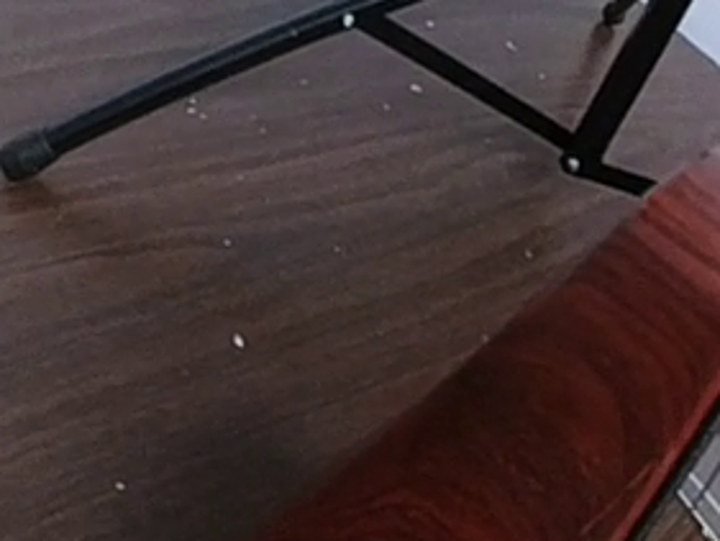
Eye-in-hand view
What's the distance from my viewpoint to pixel [196, 367], in m?
=> 0.321 metres
What's the distance from my viewpoint to pixel [244, 183], in m?
=> 0.400 metres
What's the distance from my viewpoint to pixel [162, 224], in m?
=> 0.367 metres
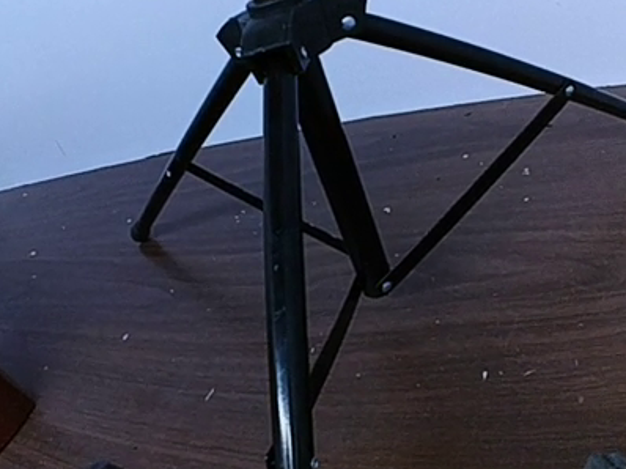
What's the distance from my viewpoint to pixel [280, 27], in m?
=> 0.191 metres
What's the distance from my viewpoint to pixel [464, 126], in m?
=> 0.469 metres
What's the distance from my viewpoint to pixel [538, 397], in m?
=> 0.245 metres
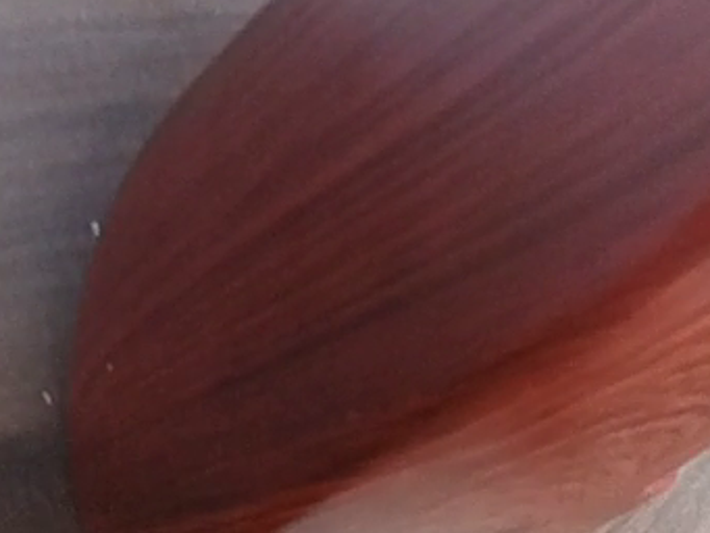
What's the distance from my viewpoint to pixel [194, 515], in m?
=> 0.093 metres
What's the distance from my viewpoint to pixel [1, 425], in m?
=> 0.134 metres
What's the distance from my viewpoint to pixel [82, 267], in m?
=> 0.160 metres
